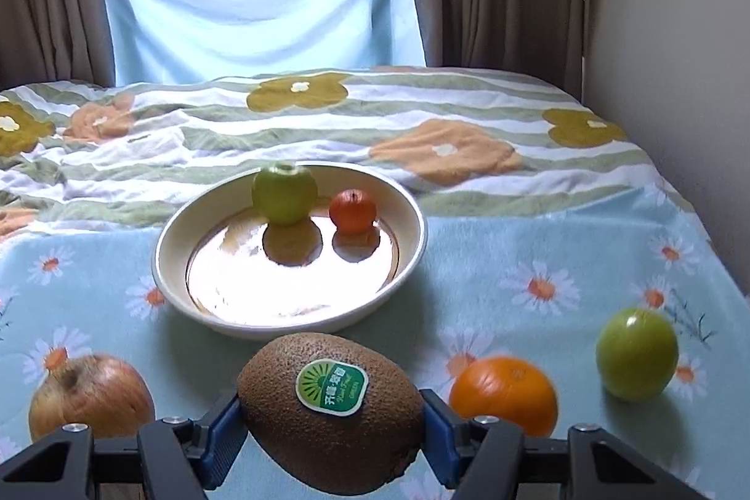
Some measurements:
Is it untrue that the kiwi is not left of the green apple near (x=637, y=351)?
Answer: yes
Putting the large orange near (x=504, y=387) and the green apple in a lunchbox without changing their sideways order in the image, on which side does the large orange near (x=504, y=387) end up: right or left?
Answer: left
Which sits closer to the frame's right border: the large orange near (x=504, y=387) or the kiwi?
Answer: the large orange
Would the kiwi need a longer hook than the large orange near (x=504, y=387) to pull it in to the camera?
Answer: no
Of the two upright gridlines in a rule-of-thirds overlay, which one, left or right, is more distant from the bowl near (x=244, y=276)?
Answer: right
With col = 1 - int(2 * x / width), which index would the bowl near (x=244, y=276) get, column 1 or column 0?
Answer: column 1
